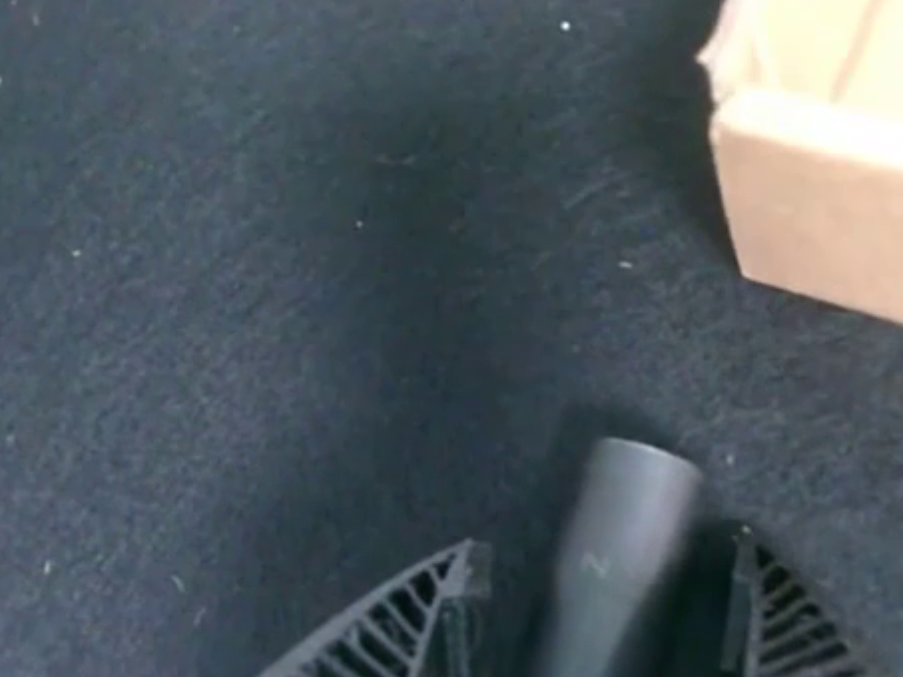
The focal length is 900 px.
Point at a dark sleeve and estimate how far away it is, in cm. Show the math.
Position in the image: (612, 578)
Opposite edges: (557, 562), (666, 595)
Apparent size = sqrt((666 - 557)^2 + (595 - 562)^2) = 114 px
Physical size: about 1.7 cm
Depth = focal length * physical size / apparent size = 900 * 1.7 / 114 = 13.4 cm
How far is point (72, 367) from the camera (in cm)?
20.4
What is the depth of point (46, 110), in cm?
23.1
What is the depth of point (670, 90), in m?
0.175
